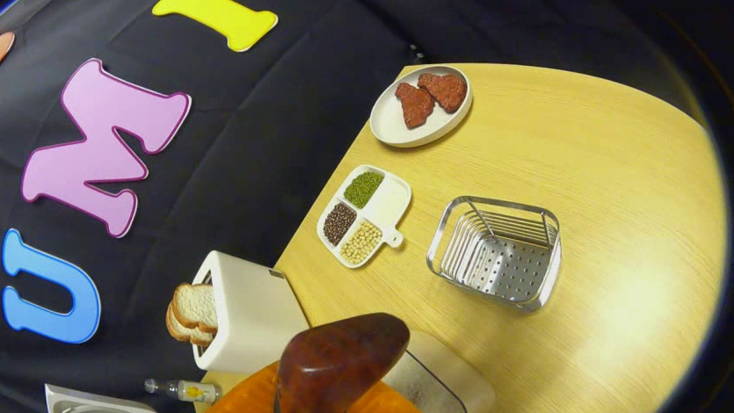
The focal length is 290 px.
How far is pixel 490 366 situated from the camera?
22.4cm

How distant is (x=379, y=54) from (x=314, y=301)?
29.47 inches

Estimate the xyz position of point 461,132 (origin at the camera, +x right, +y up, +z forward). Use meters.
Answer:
(0.148, 0.129, 0.403)

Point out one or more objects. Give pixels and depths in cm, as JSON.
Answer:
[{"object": "spoon", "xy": [340, 366], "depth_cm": 6.8}]

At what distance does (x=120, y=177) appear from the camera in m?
0.42

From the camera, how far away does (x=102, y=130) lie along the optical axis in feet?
1.21

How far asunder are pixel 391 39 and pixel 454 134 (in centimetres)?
55.5

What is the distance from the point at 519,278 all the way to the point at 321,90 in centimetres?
62.0

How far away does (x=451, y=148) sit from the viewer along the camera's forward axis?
1.322 ft

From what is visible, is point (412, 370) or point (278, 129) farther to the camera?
point (278, 129)

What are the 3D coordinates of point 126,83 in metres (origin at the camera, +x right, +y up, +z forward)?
(-0.468, 0.321, 0.373)

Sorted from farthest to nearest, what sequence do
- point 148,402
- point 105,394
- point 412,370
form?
point 148,402
point 105,394
point 412,370

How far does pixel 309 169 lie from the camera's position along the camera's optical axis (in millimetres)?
678

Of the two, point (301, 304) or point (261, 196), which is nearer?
point (301, 304)

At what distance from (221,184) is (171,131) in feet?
0.58

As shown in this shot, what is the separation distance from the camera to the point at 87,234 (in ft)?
1.25

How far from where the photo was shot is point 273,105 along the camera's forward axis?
585 mm

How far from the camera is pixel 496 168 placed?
0.34 m
